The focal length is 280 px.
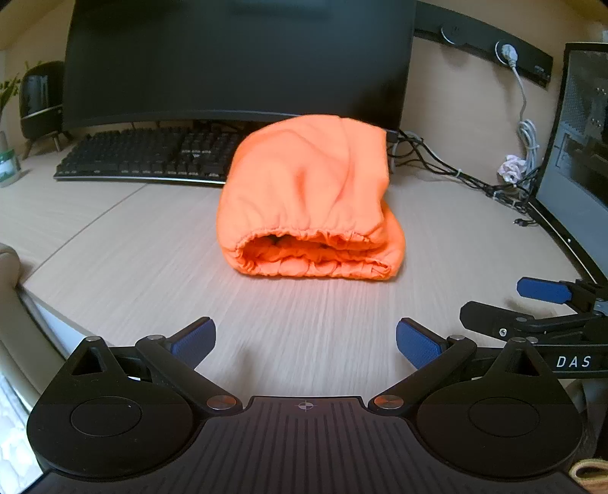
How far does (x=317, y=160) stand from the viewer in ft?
0.85

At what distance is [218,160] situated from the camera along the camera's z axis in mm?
370

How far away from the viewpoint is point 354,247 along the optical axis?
0.770 feet

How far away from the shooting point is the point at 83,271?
22.9 centimetres

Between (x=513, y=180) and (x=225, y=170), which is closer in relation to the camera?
(x=225, y=170)

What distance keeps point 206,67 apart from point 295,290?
344 mm

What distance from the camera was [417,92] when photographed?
46.7 centimetres

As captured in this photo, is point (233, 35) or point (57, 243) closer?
point (57, 243)

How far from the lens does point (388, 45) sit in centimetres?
28.8

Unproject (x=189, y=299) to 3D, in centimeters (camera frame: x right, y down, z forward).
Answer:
(-9.3, 3.8, 22.2)

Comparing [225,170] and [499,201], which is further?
[499,201]

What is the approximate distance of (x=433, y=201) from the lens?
1.391 ft

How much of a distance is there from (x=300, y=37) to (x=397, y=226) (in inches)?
10.96

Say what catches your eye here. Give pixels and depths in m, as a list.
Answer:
- monitor [239, 57]: 0.327 m
- wooden desk [152, 266]: 0.247 m
- keyboard [144, 155]: 0.377 m

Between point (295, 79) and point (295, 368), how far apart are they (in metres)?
0.34

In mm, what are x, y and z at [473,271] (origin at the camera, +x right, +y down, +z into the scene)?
(195, 22, 287)

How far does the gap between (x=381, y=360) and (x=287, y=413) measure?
0.502ft

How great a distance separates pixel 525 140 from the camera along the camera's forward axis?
0.44 metres
